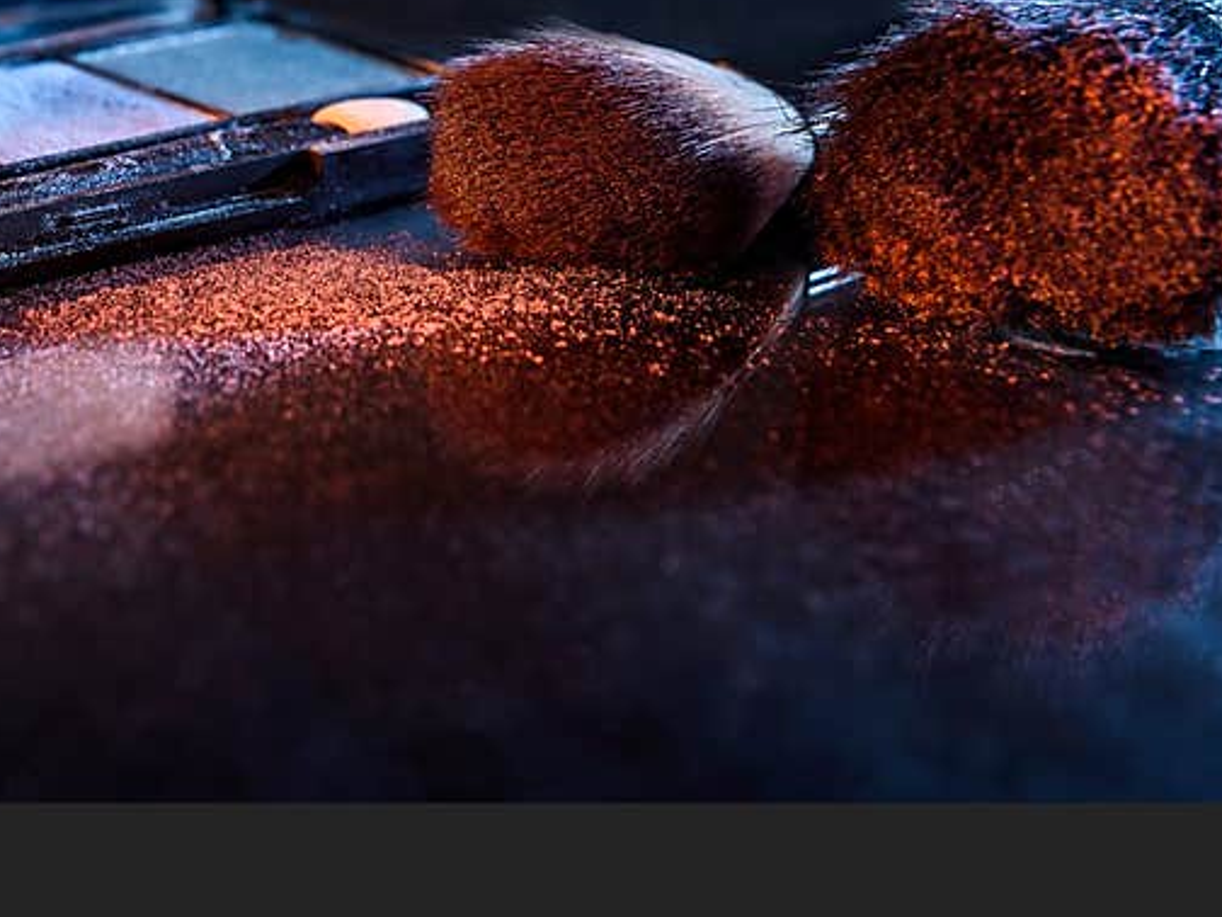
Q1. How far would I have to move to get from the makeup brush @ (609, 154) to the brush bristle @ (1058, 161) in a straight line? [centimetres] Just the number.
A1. 3.5

